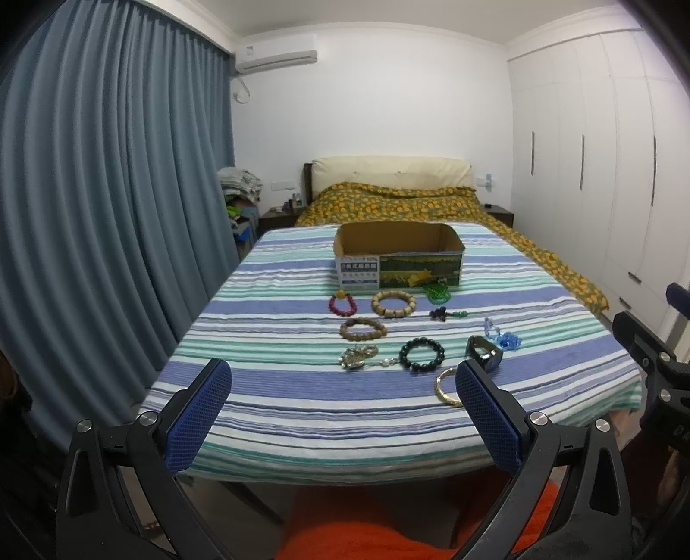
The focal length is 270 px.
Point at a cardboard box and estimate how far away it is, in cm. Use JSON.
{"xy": [399, 246], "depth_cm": 73.3}
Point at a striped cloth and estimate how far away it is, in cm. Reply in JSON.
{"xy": [298, 418], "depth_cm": 30.4}
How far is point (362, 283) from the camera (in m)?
0.58
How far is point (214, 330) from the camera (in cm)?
47.4
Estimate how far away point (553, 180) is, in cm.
181.3
